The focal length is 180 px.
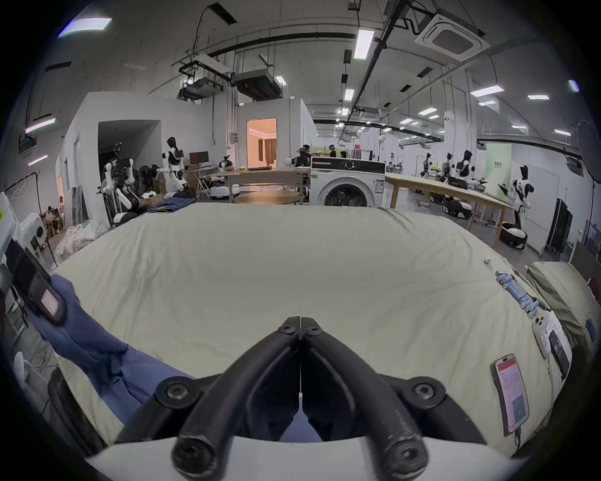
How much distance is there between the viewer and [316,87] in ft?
19.832

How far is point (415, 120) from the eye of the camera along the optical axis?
5.577 m

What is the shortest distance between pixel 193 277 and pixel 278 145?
20.611ft

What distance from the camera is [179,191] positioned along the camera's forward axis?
3.065m

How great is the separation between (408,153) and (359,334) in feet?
26.355

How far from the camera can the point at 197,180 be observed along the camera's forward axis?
12.795 feet

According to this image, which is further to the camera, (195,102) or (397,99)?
(397,99)

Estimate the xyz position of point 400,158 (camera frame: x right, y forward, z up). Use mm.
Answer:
(4209, 6201, 3423)

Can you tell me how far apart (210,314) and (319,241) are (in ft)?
1.226

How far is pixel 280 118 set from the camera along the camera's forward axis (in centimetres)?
515.9

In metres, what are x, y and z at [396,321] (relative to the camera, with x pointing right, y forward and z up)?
(0.169, 0.265, -0.143)

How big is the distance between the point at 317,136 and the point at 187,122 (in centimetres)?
542.9

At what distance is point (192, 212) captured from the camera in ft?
2.828

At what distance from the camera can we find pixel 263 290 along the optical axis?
0.344 metres

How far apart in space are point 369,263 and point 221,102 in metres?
6.808

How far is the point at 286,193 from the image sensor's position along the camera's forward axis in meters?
2.033

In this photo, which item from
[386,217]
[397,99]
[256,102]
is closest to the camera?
[386,217]

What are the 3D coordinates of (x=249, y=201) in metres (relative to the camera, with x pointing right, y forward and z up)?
(-0.505, 1.708, 0.394)

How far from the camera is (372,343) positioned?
0.757 feet

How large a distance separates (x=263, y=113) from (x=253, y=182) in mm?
5365

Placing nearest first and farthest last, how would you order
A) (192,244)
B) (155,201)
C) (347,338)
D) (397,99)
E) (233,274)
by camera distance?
(347,338)
(233,274)
(192,244)
(155,201)
(397,99)

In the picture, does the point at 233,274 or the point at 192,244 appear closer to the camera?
the point at 233,274
